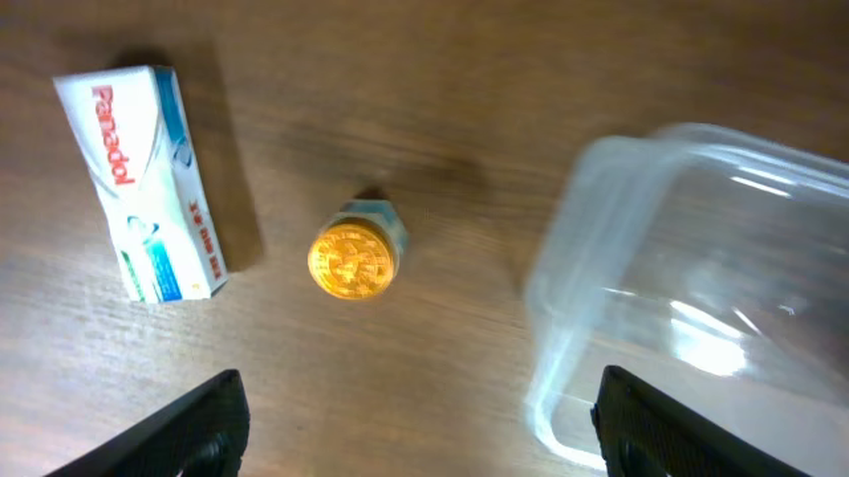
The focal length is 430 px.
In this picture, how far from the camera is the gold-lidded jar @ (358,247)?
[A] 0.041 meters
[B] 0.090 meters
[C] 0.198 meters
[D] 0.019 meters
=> [C]
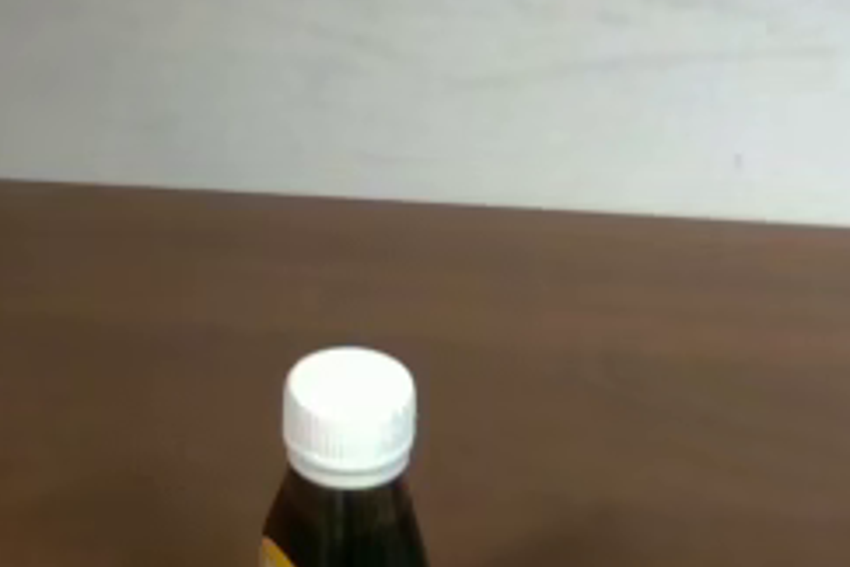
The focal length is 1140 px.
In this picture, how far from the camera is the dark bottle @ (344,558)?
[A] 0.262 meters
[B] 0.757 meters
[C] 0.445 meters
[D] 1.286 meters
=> [A]
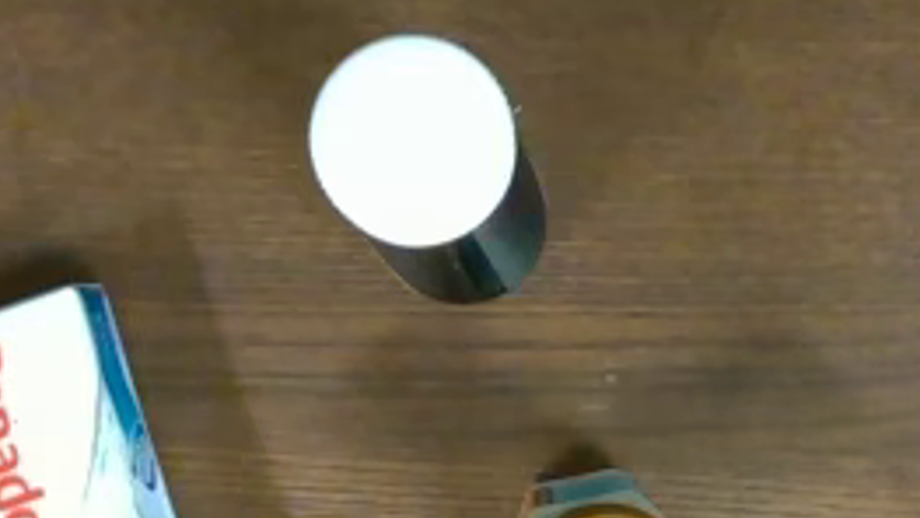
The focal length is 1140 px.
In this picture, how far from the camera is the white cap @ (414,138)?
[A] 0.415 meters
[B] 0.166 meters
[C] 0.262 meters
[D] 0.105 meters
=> [B]
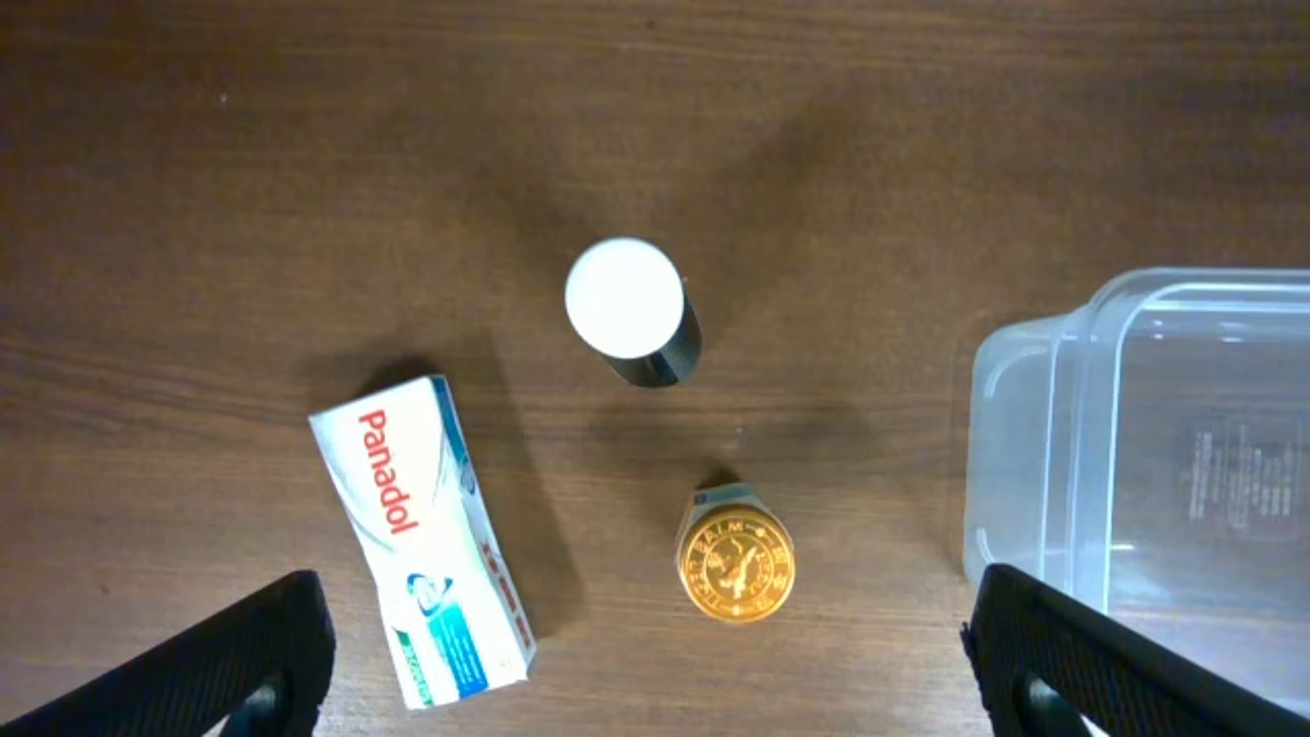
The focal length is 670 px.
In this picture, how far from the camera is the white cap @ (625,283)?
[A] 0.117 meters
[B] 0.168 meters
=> [B]
